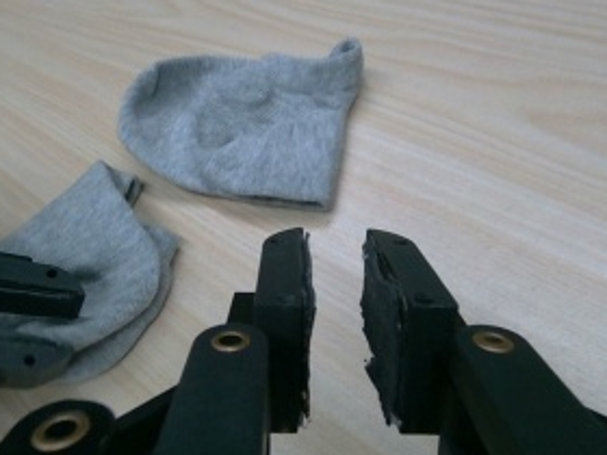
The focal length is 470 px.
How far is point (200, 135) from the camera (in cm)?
19.6
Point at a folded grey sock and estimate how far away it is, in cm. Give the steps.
Position in the image: (254, 113)
Edge pixels: (122, 104), (345, 125)
Size in pixels = √((345 − 122)² + (125 − 104)²) = 224 px
Physical size ≈ 9.4 cm
Depth = focal length × physical size ÷ size in pixels = 470 × 9.4 ÷ 224 = 19.7 cm
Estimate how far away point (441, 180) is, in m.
0.174
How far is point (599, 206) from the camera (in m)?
0.155
